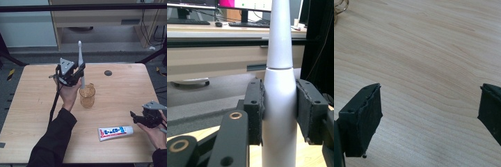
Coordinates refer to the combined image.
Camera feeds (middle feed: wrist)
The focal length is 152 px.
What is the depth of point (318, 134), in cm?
8.0
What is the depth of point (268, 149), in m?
0.11
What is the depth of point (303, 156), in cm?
36.0
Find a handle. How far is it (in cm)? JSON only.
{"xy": [279, 115], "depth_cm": 9.6}
